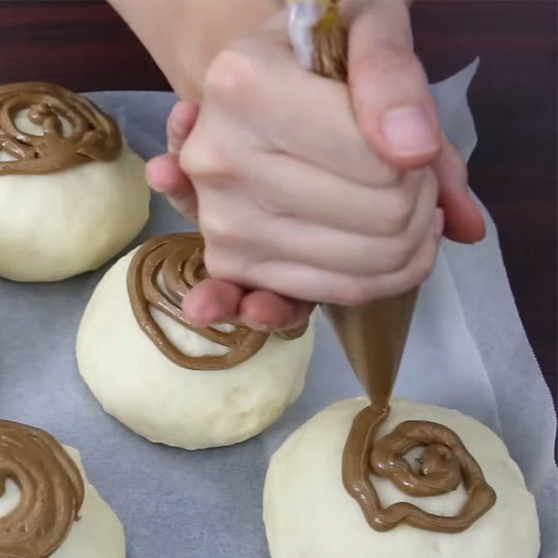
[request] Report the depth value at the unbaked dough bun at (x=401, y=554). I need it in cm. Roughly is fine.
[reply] 43 cm.
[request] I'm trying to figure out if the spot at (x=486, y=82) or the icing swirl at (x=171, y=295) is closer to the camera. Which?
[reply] The icing swirl at (x=171, y=295).
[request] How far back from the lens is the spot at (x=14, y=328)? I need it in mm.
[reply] 533 mm.
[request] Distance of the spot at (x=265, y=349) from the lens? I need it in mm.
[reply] 489 mm.
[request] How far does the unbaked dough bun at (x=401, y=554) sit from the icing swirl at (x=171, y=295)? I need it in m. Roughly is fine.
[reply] 0.13 m.
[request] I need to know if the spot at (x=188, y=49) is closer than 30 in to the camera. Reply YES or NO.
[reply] YES.
